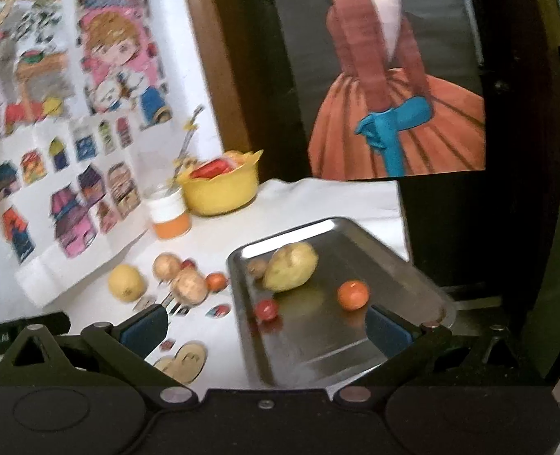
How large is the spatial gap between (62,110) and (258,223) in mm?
425

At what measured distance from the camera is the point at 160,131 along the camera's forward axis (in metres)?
0.651

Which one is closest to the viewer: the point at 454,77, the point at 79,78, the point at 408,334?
the point at 408,334

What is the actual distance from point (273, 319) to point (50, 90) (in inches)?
19.75

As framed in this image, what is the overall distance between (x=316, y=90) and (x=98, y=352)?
3.057 feet

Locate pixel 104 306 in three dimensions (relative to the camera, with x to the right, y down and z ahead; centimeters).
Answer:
(-27.3, 12.3, 41.0)

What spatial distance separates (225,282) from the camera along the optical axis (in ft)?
1.314

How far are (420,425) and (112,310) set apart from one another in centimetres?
45.9

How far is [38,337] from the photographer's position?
0.205 ft

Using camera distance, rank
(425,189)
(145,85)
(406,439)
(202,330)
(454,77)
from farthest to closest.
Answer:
(425,189) → (454,77) → (145,85) → (202,330) → (406,439)

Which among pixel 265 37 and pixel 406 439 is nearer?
pixel 406 439

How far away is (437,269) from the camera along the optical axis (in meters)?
1.045

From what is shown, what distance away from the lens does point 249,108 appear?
78.7cm

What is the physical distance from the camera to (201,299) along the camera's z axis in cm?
37.0

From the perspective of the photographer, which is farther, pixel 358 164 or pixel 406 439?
pixel 358 164

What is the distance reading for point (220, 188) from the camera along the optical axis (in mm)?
613

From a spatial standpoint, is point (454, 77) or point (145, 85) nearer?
point (145, 85)

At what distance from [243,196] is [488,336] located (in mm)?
610

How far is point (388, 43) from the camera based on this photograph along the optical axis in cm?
74.3

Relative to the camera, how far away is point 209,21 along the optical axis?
630mm

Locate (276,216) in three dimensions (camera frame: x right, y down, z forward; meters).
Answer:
(-0.008, -0.022, 0.607)

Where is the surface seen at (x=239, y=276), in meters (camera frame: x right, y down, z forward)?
(-0.056, 0.069, 0.418)

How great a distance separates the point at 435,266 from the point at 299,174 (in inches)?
24.21
